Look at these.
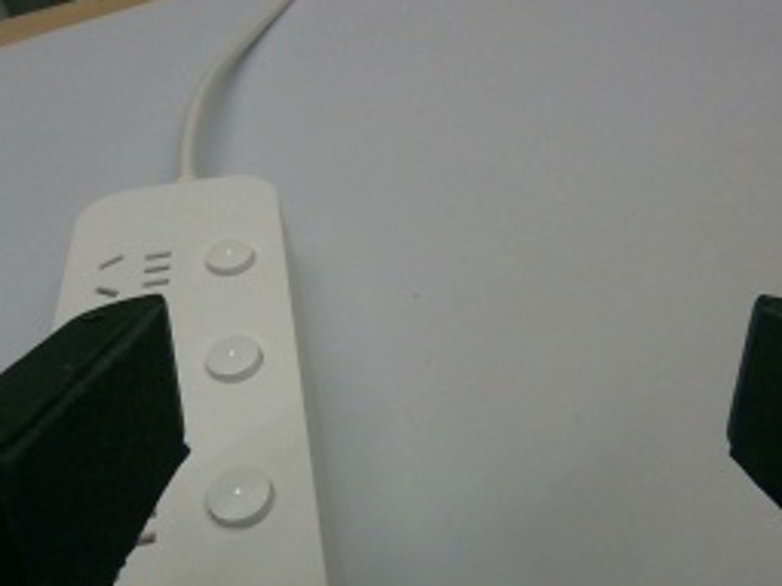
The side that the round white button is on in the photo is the left.
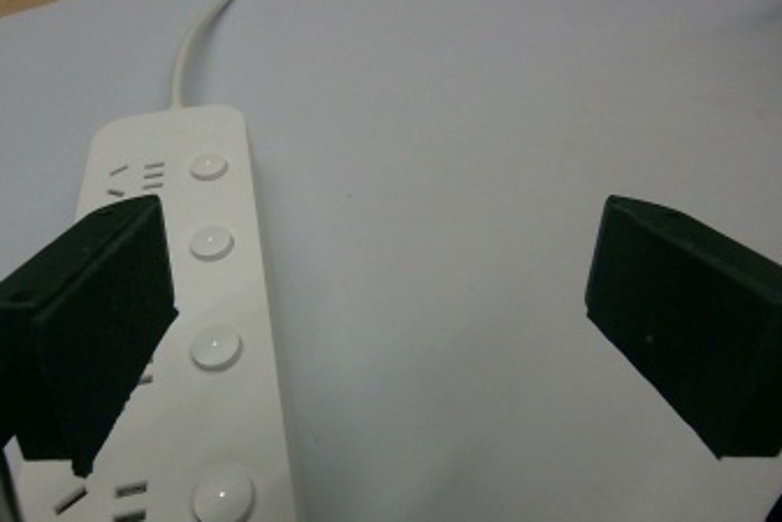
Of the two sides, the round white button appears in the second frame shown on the left.
